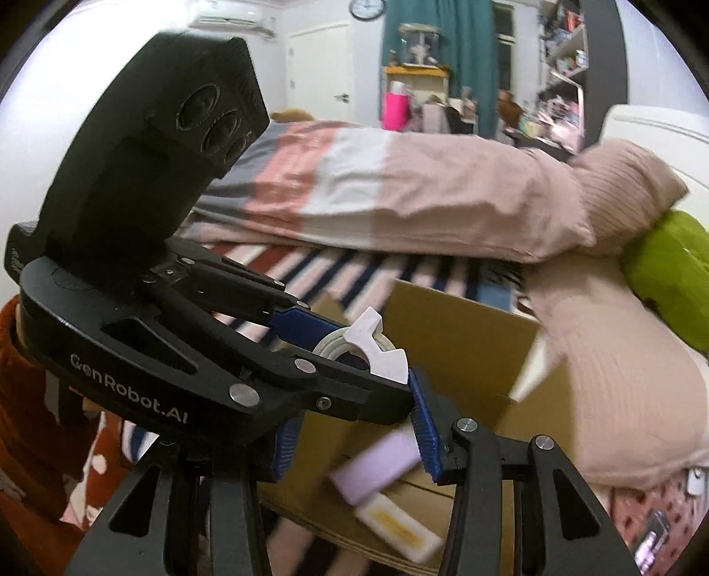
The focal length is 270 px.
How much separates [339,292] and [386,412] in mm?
402

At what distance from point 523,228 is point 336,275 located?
14.64 inches

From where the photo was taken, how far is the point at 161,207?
8.2 cm

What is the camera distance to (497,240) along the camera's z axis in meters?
0.44

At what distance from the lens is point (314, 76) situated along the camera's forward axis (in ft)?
7.92

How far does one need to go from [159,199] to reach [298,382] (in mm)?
83

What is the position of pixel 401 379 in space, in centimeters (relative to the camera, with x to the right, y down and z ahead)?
(1.9, 3.1, 10.7)

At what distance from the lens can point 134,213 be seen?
0.07m

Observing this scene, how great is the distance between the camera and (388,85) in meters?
2.08

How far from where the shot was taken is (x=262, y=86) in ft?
7.53

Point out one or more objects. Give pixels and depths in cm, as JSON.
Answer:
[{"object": "lilac block", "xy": [376, 465], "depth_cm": 22.5}, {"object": "cream block", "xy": [399, 527], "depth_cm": 18.3}, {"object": "box", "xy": [456, 328], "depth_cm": 20.4}]

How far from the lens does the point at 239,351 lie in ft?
0.22

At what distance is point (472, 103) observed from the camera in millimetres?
1839

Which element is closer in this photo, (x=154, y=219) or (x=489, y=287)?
(x=154, y=219)

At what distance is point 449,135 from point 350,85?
2.75 m

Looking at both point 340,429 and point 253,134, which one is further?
point 340,429

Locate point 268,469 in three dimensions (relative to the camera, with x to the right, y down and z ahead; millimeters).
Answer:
(-22, 43, 58)

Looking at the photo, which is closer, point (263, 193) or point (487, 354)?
point (487, 354)
